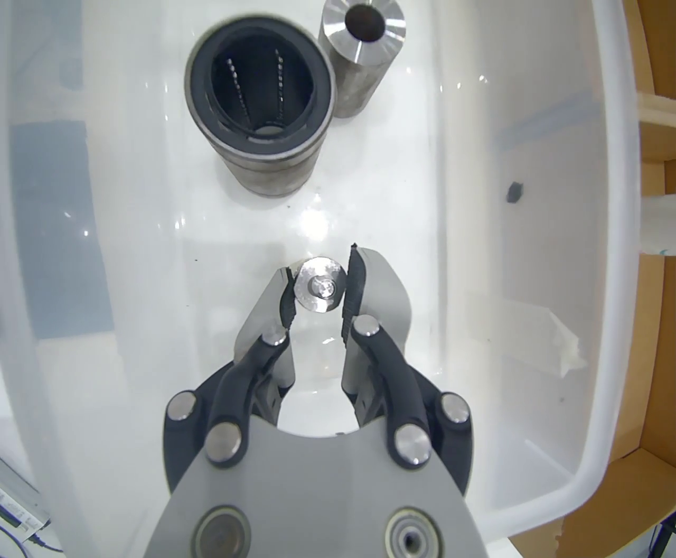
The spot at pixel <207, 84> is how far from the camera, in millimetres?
82mm

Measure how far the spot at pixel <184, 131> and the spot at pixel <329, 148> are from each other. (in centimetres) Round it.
9cm

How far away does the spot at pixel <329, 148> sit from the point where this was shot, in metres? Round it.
0.16m

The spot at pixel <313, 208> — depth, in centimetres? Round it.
16cm

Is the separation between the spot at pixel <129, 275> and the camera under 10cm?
no

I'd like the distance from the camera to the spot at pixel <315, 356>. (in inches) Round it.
7in

